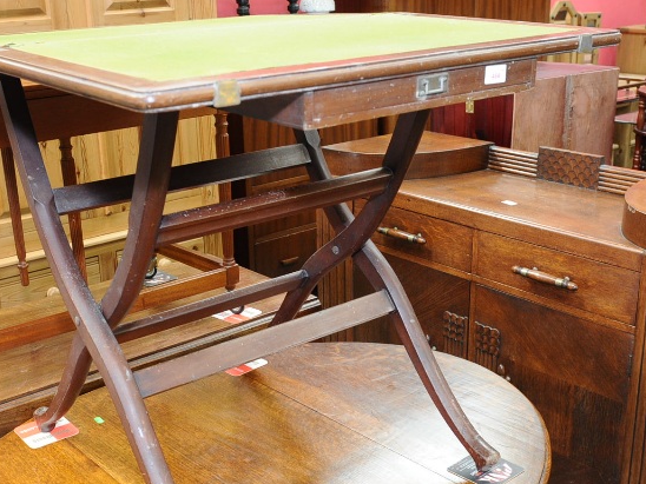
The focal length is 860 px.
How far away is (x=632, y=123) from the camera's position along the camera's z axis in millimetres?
5347

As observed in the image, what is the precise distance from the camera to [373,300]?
4.84ft

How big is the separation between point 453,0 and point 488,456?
280 centimetres

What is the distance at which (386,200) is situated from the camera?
4.82 ft

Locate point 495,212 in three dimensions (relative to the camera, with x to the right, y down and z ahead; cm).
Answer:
(43, -7, 215)

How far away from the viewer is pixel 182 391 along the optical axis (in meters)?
1.74

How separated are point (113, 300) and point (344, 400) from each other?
1.83 ft

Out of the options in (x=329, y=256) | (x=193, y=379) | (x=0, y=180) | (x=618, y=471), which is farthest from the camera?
(x=0, y=180)

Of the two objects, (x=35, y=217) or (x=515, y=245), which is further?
(x=515, y=245)

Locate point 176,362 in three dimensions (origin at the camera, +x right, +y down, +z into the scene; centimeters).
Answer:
(-22, 18, 127)

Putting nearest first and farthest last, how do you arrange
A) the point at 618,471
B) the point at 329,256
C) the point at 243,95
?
the point at 243,95, the point at 329,256, the point at 618,471

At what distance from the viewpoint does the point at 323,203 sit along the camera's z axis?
4.64 feet

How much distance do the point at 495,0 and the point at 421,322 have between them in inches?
85.7

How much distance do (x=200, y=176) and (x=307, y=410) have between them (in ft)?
1.68

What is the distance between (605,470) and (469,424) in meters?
0.77

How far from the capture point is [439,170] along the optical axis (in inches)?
98.9

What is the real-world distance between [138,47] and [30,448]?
759mm

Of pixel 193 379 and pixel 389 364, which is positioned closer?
pixel 193 379

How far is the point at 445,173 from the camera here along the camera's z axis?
8.28 ft

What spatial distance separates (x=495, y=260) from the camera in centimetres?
216

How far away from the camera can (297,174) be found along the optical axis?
369cm

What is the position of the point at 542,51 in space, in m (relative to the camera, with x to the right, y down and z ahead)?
(0.30, -0.26, 1.20)
